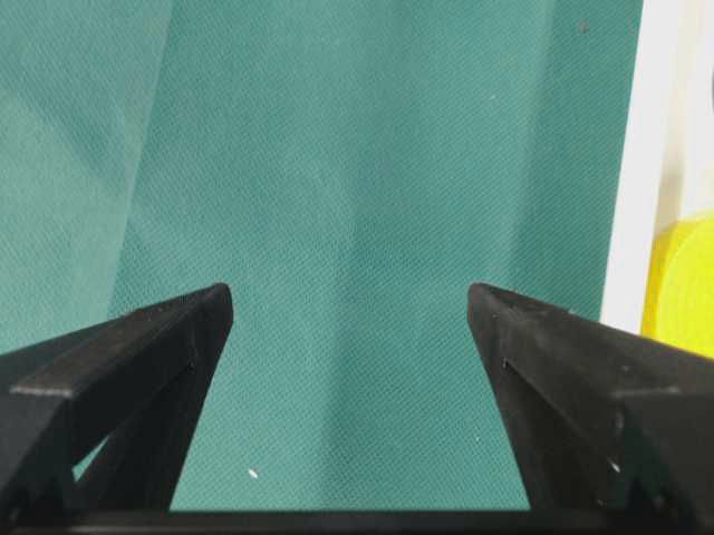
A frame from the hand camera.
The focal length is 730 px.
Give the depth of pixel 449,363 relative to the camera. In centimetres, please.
22.4 cm
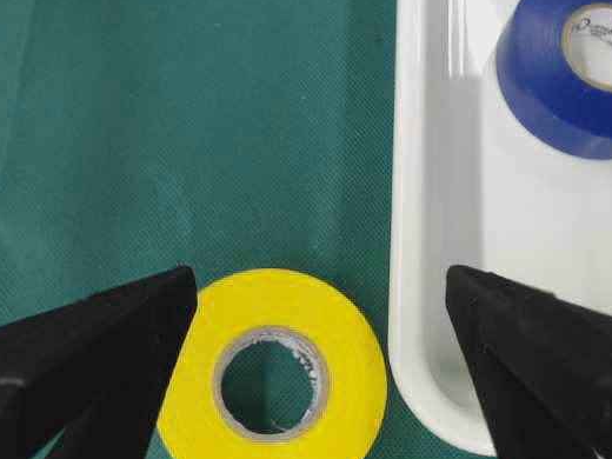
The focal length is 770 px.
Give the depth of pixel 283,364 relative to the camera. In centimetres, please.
25.7 cm
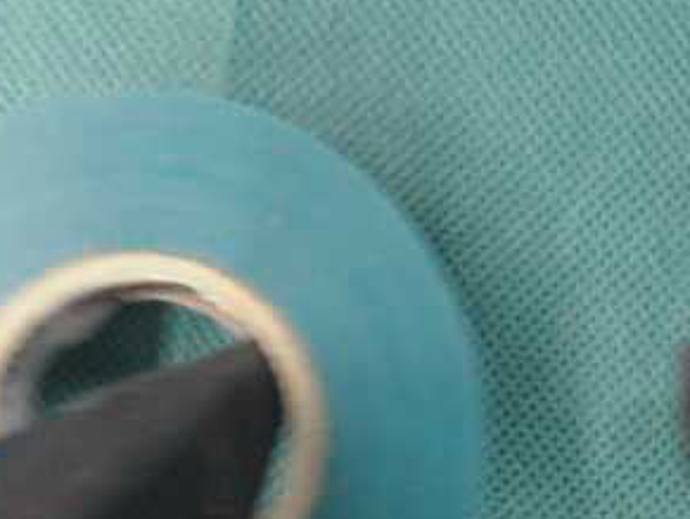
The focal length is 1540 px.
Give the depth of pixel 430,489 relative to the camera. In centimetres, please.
15.8 cm
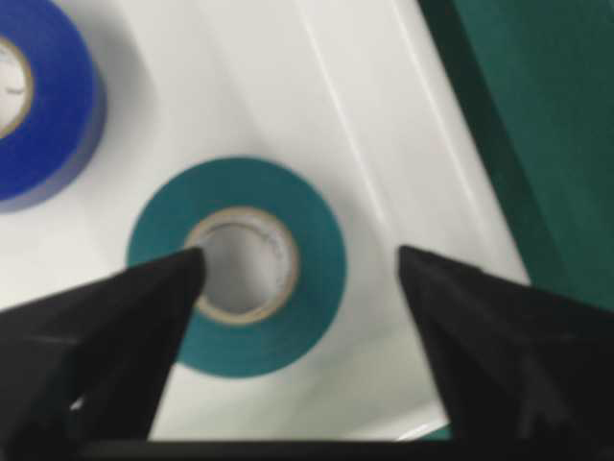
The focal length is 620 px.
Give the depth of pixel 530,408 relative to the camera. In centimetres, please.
8.6 cm
